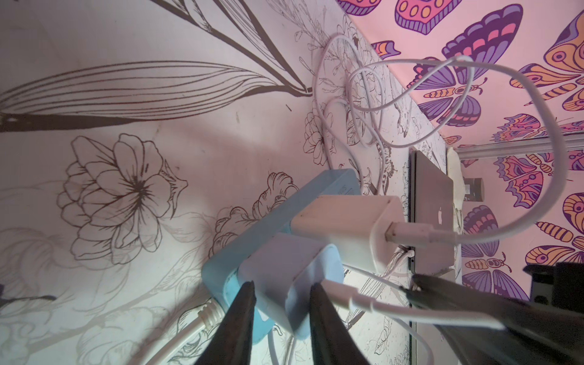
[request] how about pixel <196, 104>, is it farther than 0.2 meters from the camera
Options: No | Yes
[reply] No
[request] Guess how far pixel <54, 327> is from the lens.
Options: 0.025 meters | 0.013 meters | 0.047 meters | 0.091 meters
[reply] 0.091 meters
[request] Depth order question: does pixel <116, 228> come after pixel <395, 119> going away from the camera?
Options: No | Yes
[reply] No
